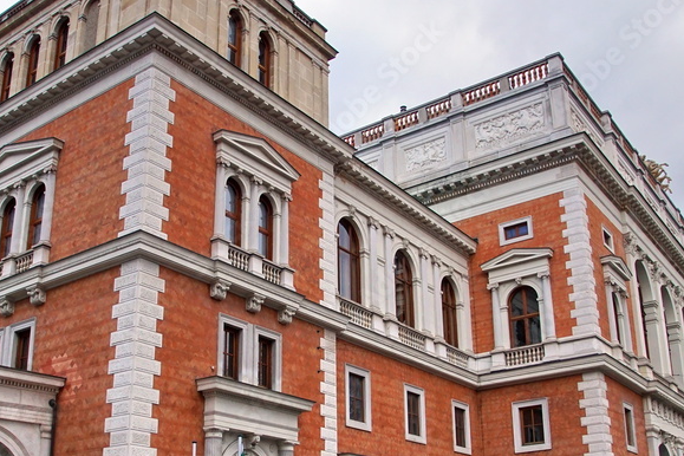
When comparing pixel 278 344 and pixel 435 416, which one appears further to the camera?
pixel 435 416

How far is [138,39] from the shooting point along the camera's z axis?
76.4ft

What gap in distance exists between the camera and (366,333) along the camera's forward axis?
29.3 m

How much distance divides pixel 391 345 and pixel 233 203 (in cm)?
858

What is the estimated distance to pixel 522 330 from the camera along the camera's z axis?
1422 inches

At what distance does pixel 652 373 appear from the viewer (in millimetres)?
37974

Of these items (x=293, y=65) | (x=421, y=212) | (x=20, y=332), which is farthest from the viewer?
(x=421, y=212)

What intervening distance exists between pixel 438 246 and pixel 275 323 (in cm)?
1266

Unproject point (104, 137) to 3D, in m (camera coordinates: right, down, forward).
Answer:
(-6.32, -2.40, 23.49)

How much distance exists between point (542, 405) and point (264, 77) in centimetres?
1641

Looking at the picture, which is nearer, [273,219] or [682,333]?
[273,219]

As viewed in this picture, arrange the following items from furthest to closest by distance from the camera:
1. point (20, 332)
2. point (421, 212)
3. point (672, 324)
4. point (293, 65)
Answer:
1. point (672, 324)
2. point (421, 212)
3. point (293, 65)
4. point (20, 332)

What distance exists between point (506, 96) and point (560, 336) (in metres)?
10.6

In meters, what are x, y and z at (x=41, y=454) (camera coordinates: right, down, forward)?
(-7.31, 5.50, 21.03)

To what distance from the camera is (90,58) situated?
24.2 metres

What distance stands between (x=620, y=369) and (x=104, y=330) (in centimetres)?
2093

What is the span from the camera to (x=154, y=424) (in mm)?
20102

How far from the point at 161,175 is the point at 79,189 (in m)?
2.74

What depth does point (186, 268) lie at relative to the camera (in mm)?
22064

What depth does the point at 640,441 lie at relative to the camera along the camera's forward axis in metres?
35.9

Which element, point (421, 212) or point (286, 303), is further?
point (421, 212)

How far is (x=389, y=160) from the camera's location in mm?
41830

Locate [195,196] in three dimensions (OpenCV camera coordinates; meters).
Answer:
(-3.89, -0.83, 23.46)
